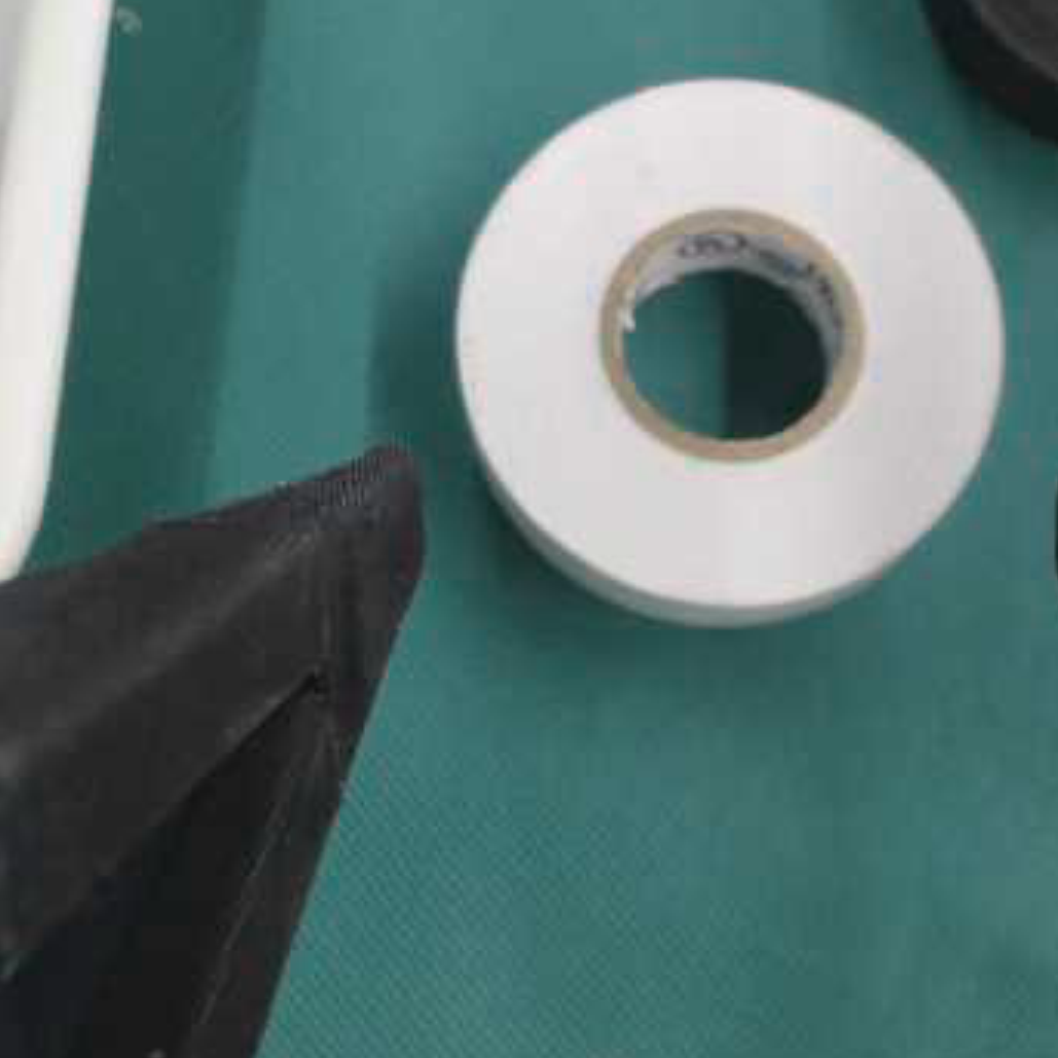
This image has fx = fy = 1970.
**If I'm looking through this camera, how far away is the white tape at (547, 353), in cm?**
26.5 centimetres

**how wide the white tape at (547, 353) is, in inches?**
2.9 inches

